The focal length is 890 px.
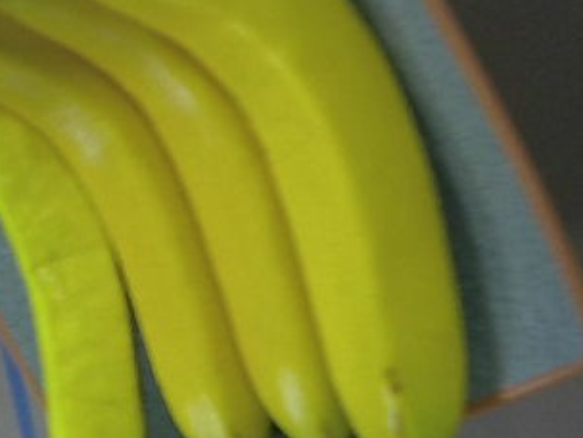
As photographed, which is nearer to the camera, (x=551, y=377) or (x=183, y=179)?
(x=551, y=377)

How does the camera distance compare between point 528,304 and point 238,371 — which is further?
point 238,371

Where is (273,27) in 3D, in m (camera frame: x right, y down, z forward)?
(-0.005, -0.053, 0.245)

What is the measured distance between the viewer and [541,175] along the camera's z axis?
0.987 feet

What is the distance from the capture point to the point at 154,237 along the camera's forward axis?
0.30 meters

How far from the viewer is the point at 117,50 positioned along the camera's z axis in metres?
0.28

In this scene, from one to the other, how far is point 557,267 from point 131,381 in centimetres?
15.7

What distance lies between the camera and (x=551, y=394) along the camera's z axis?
322 millimetres

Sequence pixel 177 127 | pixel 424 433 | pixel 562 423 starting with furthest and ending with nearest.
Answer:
1. pixel 562 423
2. pixel 177 127
3. pixel 424 433

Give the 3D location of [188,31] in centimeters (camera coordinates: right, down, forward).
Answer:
(-2.9, -5.3, 25.2)

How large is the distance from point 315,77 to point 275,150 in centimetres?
2.8

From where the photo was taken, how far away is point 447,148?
10.11 inches

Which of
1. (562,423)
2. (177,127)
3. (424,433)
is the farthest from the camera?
(562,423)

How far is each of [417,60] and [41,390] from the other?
203mm

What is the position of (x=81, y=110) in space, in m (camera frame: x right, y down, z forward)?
(-0.070, -0.036, 0.294)

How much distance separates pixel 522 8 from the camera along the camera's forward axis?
0.29 m

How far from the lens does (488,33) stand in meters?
0.29

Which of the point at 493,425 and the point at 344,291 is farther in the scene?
the point at 493,425

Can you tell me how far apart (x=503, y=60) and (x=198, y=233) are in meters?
0.12

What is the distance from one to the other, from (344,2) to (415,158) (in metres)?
0.05

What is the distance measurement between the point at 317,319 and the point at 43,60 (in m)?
0.12

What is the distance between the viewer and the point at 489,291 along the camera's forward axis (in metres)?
0.26

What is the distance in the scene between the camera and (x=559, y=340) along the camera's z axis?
24.8 cm
